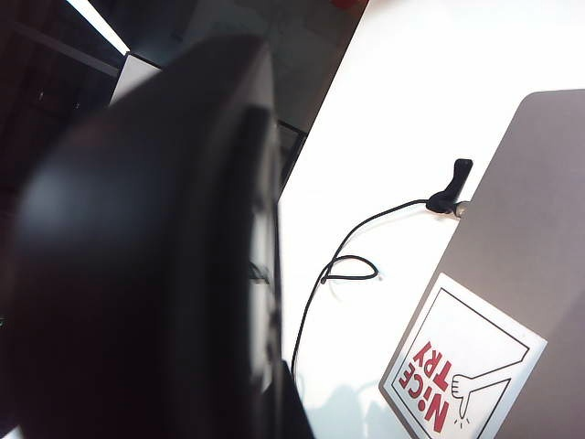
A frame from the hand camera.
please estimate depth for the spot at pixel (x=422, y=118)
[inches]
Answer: 16.8 in
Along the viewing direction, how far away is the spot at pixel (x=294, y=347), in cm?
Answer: 50.2 cm
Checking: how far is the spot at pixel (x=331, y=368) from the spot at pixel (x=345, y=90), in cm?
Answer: 46.4 cm
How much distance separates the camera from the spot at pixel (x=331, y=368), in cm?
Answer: 40.8 cm
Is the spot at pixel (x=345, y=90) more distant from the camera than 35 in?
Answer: no
